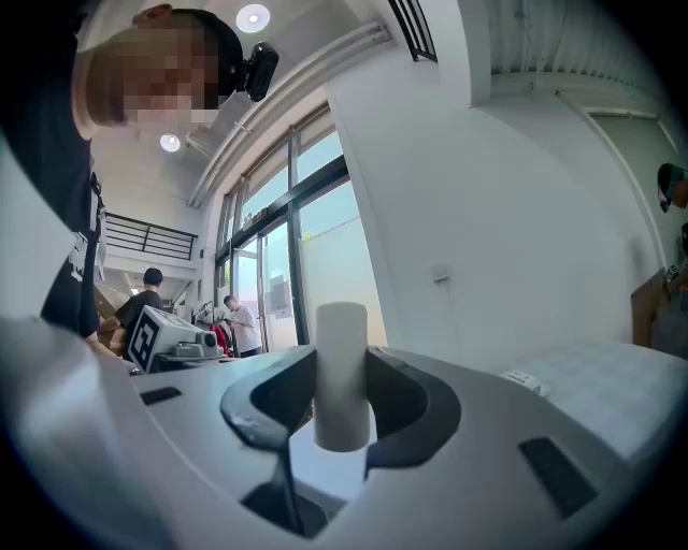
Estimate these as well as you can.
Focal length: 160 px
3D dist the point at (252, 182) to the point at (459, 158) ... 12.3 feet.
closer to viewer the point at (392, 256) vs the small white cylinder located at (342, 345) ... The small white cylinder located at (342, 345).
distance between the small white cylinder located at (342, 345) and the point at (392, 256) ... 3.0 feet.
the point at (227, 161)/the point at (353, 366) farther from lens ... The point at (227, 161).
the point at (252, 182) observed depth ... 9.9 feet.
the point at (268, 173) or the point at (459, 158) farther away ... The point at (268, 173).
